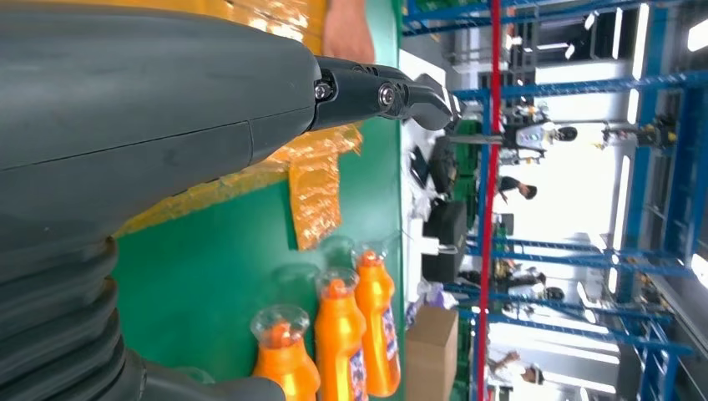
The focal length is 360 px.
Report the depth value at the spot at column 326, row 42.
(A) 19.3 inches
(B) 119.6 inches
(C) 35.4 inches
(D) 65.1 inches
A
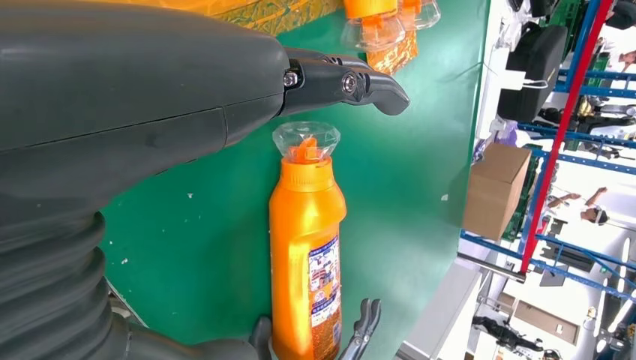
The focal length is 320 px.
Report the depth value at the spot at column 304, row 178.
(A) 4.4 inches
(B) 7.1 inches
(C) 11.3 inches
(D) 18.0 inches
C
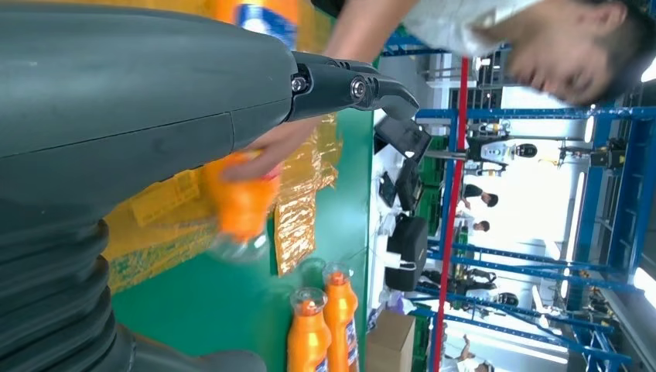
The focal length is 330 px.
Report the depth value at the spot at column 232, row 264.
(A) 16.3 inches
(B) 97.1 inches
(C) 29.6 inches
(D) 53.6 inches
A
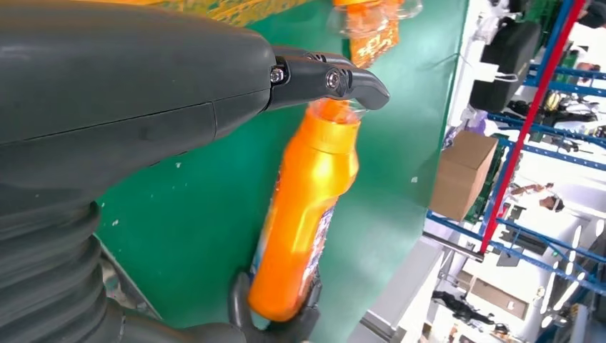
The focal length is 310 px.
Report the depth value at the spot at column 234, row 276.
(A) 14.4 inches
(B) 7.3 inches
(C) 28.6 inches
A
